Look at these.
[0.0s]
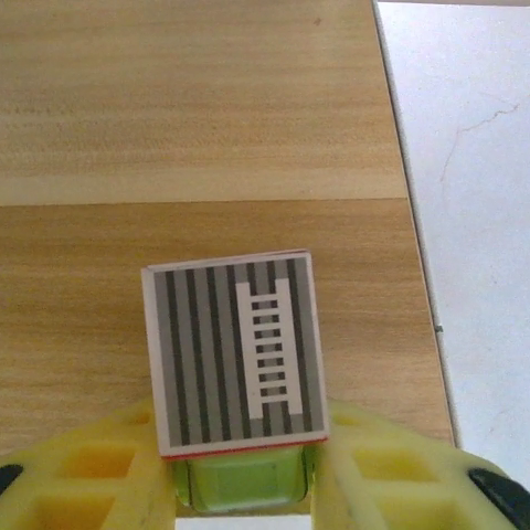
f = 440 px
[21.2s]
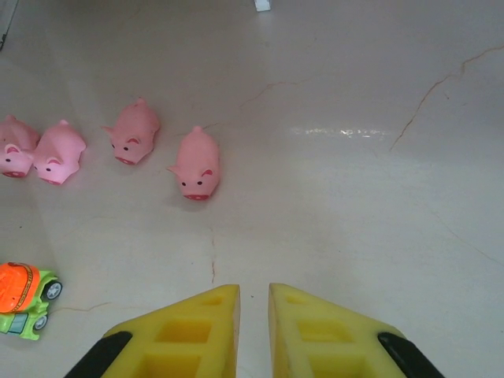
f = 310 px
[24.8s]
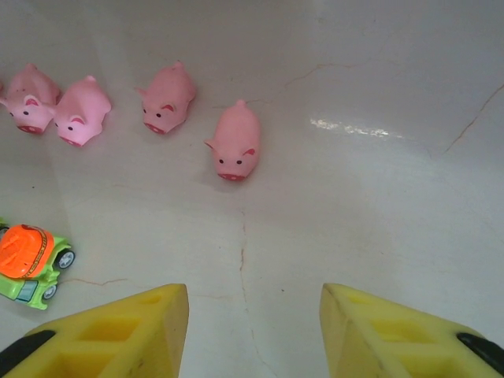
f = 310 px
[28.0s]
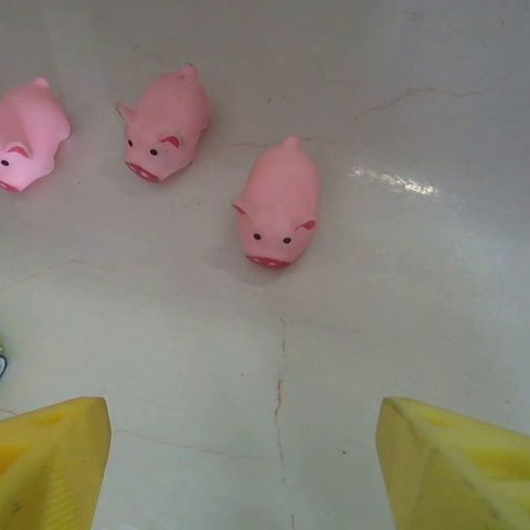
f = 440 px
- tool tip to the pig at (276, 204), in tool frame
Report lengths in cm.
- 1.2 cm right / 2.0 cm up / 8.4 cm forward
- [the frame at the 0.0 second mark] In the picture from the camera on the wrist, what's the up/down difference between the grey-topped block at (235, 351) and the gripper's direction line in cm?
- 3.2 cm up
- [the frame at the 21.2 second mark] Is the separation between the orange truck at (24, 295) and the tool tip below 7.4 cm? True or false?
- false
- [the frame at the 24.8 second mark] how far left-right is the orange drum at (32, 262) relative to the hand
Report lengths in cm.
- 12.9 cm left
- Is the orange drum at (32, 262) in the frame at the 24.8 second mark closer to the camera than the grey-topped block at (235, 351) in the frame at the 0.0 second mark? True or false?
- false
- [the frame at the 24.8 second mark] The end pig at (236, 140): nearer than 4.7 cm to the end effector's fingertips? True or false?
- false
